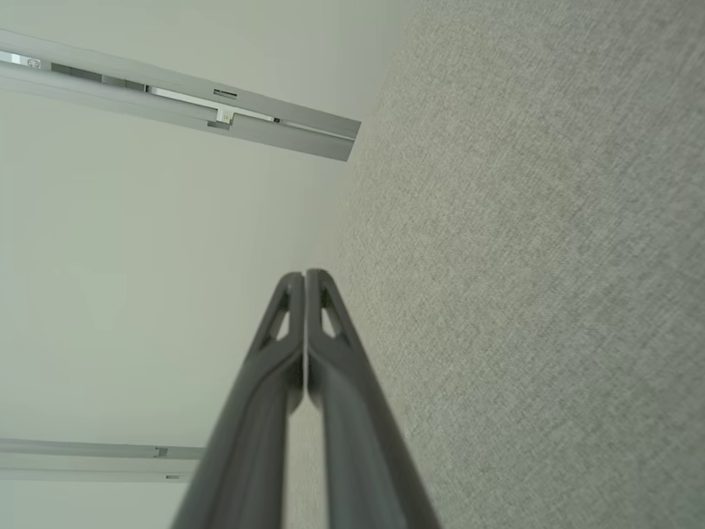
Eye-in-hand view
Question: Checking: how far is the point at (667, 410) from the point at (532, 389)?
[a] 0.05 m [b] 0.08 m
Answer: a

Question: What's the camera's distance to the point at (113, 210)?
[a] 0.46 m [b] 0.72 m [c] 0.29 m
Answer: b

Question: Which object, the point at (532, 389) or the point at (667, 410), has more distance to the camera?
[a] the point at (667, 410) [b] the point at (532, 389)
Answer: b

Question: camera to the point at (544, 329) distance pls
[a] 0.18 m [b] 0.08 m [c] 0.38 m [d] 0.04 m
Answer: a

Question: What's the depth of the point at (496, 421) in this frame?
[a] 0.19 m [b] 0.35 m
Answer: a

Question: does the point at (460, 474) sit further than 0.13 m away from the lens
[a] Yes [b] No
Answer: a

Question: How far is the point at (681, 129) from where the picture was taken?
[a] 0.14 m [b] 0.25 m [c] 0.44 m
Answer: a

